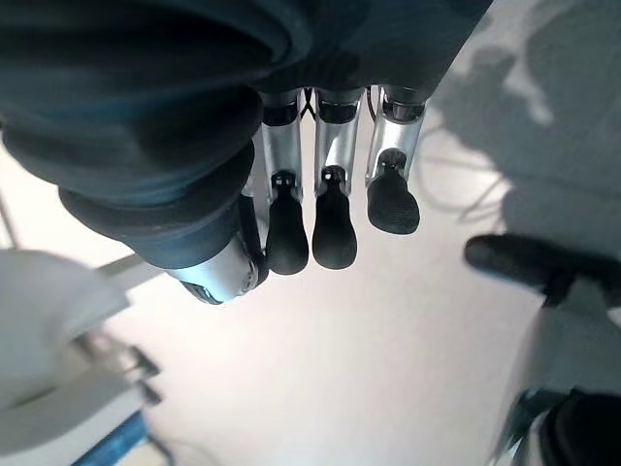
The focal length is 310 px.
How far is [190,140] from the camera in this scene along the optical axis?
5.4 cm

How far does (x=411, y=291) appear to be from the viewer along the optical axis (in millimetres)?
561

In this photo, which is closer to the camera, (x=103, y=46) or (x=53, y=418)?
(x=103, y=46)

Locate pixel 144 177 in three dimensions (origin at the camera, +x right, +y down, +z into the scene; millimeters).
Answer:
(-26, -12, 52)

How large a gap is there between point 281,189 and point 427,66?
6.8 cm

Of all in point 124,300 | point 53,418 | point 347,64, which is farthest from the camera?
point 124,300

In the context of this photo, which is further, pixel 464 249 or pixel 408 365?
pixel 408 365

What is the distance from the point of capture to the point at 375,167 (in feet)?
0.443

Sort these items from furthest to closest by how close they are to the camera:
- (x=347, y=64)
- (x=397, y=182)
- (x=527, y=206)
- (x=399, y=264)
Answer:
1. (x=399, y=264)
2. (x=527, y=206)
3. (x=397, y=182)
4. (x=347, y=64)

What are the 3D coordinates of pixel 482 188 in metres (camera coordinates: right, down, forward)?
(0.276, -0.088, 0.452)

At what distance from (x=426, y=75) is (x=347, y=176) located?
5.8cm

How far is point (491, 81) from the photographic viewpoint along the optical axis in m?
0.394

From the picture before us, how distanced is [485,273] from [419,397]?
0.312 meters

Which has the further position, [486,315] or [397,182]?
[486,315]

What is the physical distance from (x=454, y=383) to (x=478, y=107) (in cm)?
48.7

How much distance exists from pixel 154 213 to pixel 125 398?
10.51 inches

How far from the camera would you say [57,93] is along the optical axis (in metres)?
0.040

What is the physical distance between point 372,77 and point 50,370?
314 millimetres

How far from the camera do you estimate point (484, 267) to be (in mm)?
491

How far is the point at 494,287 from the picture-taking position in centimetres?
50.0

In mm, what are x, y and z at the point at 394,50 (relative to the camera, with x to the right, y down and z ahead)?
(25, -49, 76)

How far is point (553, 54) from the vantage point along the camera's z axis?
35.6 cm

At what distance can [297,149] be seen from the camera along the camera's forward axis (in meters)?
0.136
